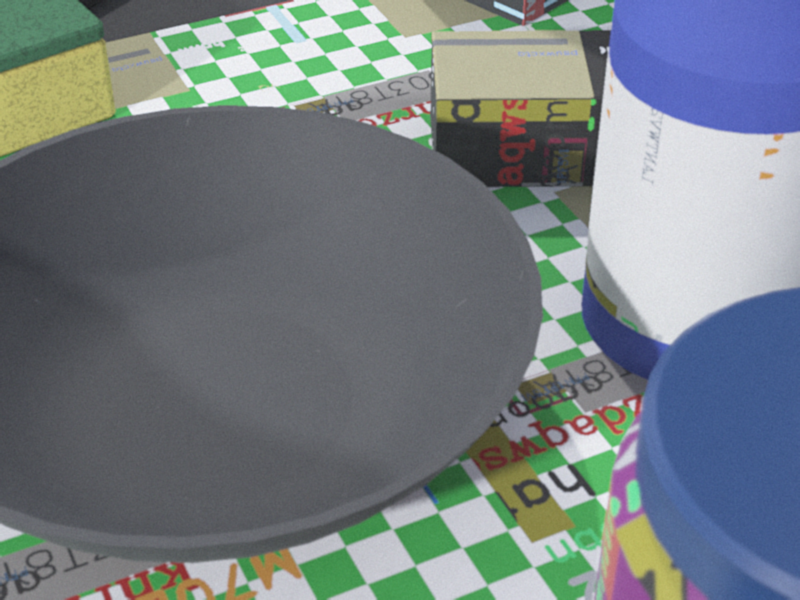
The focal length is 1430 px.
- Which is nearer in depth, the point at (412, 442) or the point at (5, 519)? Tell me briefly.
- Closer: the point at (5, 519)
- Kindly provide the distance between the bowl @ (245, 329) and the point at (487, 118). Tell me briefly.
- It comes to 0.103 m.
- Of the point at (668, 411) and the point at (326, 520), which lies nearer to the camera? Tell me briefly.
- The point at (668, 411) is closest.
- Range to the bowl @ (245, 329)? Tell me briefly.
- Roughly 0.399 m.
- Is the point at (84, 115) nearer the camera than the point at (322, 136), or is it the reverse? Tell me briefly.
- The point at (322, 136), it seems.
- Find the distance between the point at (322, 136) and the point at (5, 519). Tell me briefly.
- Looks like 0.160 m.
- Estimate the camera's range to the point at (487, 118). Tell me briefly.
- It's about 0.441 m away.
